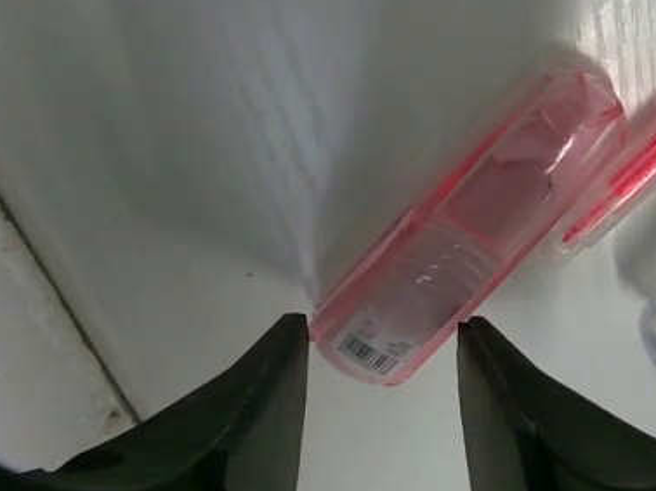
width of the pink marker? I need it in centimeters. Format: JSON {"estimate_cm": 2.3}
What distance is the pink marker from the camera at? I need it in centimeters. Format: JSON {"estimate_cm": 13.9}
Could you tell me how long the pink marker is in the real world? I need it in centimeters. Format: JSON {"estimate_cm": 8.5}
